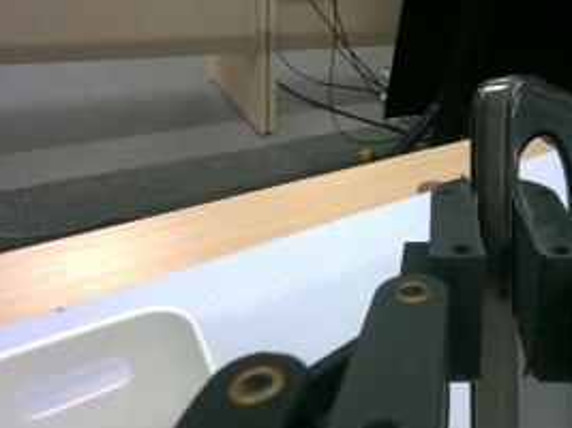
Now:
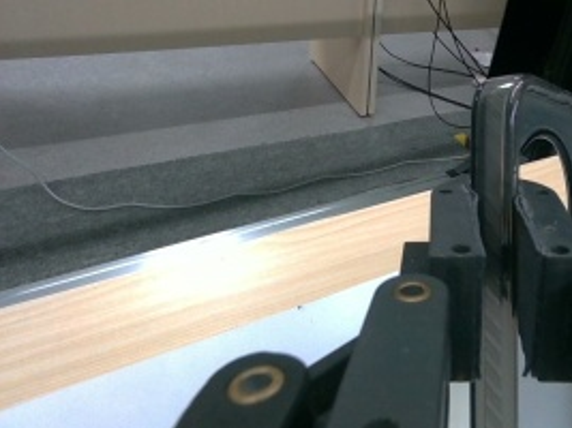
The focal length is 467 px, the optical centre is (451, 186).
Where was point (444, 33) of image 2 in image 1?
[342, 49]
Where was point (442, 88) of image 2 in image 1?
[347, 105]
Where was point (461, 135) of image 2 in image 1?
[366, 151]
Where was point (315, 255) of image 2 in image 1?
[109, 258]
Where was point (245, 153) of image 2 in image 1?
[127, 174]
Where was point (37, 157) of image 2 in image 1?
out of view
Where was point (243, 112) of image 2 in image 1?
[128, 132]
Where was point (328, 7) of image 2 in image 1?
[217, 22]
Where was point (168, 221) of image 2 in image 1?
hidden
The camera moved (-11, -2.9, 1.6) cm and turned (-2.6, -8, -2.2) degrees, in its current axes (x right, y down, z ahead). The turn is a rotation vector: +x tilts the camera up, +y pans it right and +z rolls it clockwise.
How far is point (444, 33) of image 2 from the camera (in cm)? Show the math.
In image 1: (342, 49)
Lens distortion: small
Corrected for the turn = (342, 49) rotated by (2.6, 8, 2.2) degrees = (414, 26)
Disparity in x = 414 - 444 = -30 px
Pixels from centre = 414 - 451 = -37 px
Depth = (focal length * move right - pixels from centre * move ahead) / disparity = (467 * (-11) - (-37) * 1.6) / (-30) = (-5137 - (-59.2)) / (-30) = -5077.8 / (-30) = 169.3 cm
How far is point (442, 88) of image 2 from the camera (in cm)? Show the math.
In image 1: (347, 105)
Lens distortion: small
Corrected for the turn = (347, 105) rotated by (2.6, 8, 2.2) degrees = (417, 82)
Disparity in x = 417 - 442 = -25 px
Pixels from centre = 417 - 451 = -34 px
Depth = (focal length * move right - pixels from centre * move ahead) / disparity = (467 * (-11) - (-34) * 1.6) / (-25) = (-5137 - (-54.4)) / (-25) = -5082.6 / (-25) = 203.3 cm
